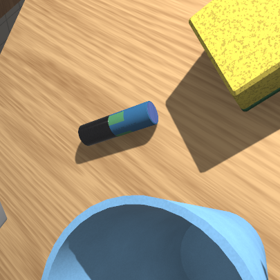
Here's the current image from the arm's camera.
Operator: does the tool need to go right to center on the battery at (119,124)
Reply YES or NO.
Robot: NO
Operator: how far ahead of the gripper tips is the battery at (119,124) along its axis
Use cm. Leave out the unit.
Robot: 12.0
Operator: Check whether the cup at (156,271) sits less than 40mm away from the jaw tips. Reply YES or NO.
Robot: NO
